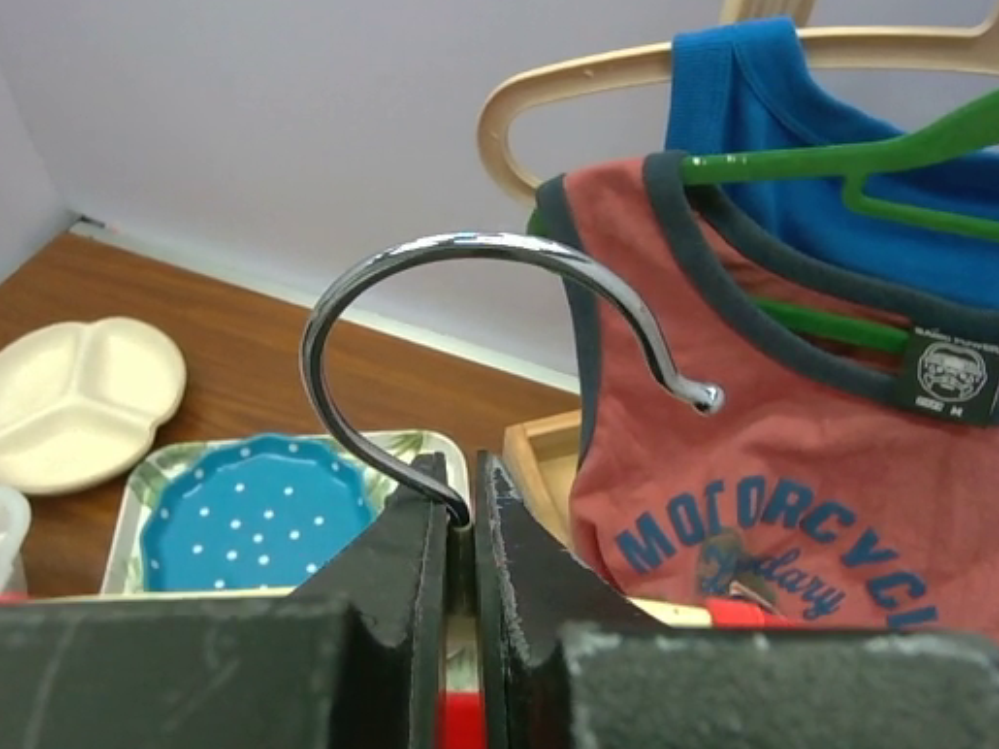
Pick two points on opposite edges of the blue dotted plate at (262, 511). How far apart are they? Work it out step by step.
True span ~ 18.6 cm
Opposite edges: (148, 520), (364, 503)
Span in the image = sqrt((364 - 148)**2 + (520 - 503)**2) = 217 px
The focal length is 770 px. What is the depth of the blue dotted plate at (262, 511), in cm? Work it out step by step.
Depth = focal length * true span / span in the image = 770 * 18.6 / 217 = 66.0 cm
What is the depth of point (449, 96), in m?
0.644
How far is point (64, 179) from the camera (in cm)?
93.2
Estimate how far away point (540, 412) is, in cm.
76.9
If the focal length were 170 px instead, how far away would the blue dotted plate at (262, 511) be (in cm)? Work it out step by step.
Depth = focal length * true span / span in the image = 170 * 18.6 / 217 = 14.6 cm
